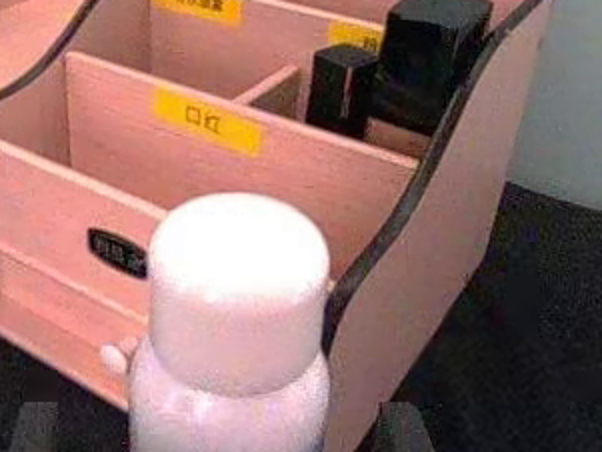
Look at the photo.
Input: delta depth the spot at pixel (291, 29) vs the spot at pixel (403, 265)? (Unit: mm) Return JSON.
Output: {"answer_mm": 70}
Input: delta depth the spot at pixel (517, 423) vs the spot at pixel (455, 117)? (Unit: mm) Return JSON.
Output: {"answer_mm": 57}
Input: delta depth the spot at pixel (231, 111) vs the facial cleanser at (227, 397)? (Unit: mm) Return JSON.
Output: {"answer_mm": 137}
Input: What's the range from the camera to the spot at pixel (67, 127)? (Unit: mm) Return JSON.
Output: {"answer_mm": 338}
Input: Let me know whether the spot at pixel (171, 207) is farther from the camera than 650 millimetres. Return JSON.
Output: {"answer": false}
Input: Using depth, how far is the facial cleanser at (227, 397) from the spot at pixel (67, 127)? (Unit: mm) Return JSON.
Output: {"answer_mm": 219}
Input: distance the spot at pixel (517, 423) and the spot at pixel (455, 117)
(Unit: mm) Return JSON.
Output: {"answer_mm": 128}
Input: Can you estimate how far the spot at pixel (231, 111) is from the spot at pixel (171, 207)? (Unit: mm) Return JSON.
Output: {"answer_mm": 60}
